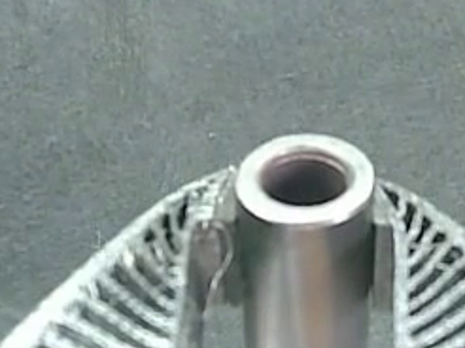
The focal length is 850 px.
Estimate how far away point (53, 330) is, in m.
0.095
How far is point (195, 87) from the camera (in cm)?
28.0
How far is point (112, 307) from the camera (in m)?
0.100
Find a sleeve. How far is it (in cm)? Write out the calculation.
Pixel: (305, 288)
Endpoints: (233, 267), (373, 271)
Size in pixels = sqrt((373 - 233)^2 + (271 - 267)^2) = 140 px
True size ≈ 2.1 cm
Depth = focal length * true size / size in pixels = 850 * 2.1 / 140 = 12.8 cm
